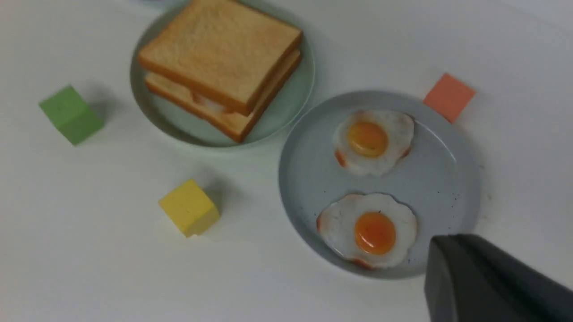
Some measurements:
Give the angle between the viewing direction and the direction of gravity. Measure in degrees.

24°

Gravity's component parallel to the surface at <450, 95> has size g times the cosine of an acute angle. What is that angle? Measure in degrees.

86°

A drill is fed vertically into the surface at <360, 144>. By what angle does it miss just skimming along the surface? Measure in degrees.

82°

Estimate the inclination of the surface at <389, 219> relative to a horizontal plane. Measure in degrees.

11°

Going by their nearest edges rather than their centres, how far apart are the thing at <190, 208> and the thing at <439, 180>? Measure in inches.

2 inches

